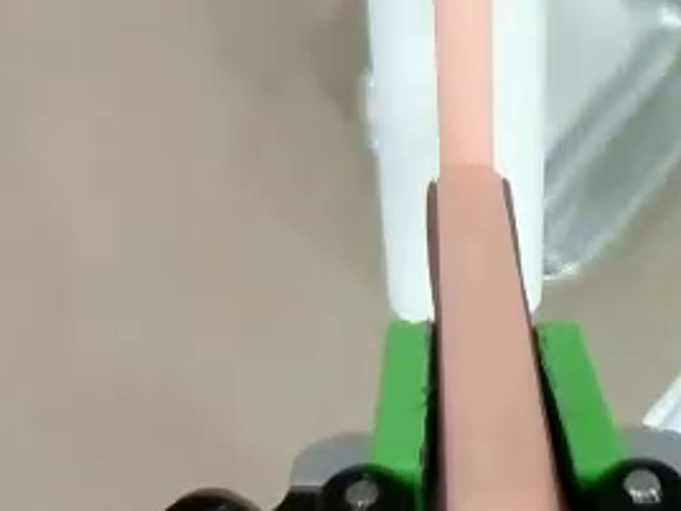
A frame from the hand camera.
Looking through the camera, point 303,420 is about 45.2 centimeters away.
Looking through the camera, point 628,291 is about 46.2 centimeters away.
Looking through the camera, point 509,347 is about 14.0 centimeters away.
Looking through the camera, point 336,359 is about 44.7 centimeters away.
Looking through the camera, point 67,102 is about 40.1 centimeters away.
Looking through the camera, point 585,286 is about 45.7 centimeters away.
